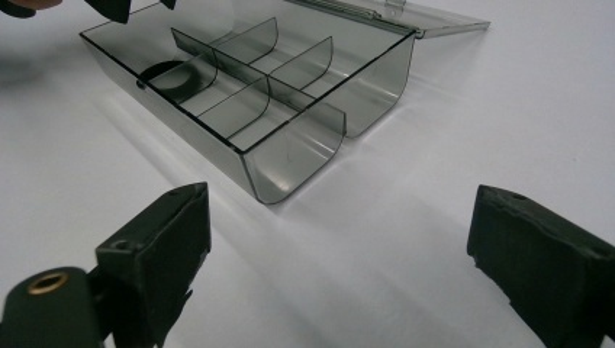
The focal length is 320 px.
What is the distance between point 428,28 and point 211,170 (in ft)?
0.685

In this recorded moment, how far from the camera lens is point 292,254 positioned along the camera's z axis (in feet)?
0.456

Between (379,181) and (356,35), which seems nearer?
(379,181)

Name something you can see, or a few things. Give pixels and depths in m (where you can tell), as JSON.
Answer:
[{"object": "ring", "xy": [170, 79]}, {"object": "box", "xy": [247, 87], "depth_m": 0.202}]

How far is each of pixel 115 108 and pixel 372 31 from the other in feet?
0.615

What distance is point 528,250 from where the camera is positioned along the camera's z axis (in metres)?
0.072

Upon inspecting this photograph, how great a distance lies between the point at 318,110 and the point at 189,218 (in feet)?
0.277

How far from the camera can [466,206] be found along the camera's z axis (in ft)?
0.485

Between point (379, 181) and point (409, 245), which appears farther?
point (379, 181)

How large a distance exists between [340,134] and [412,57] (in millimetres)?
116

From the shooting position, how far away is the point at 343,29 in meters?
0.204

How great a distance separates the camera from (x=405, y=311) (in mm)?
120

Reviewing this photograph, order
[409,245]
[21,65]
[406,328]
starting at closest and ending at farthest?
1. [406,328]
2. [409,245]
3. [21,65]

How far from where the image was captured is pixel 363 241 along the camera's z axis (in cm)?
14.1

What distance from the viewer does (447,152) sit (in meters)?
0.171

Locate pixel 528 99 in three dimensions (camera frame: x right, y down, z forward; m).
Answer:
(0.137, -0.046, 0.194)

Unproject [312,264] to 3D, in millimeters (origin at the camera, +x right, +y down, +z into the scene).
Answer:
(2, 39, 135)

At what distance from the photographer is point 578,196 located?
145 millimetres
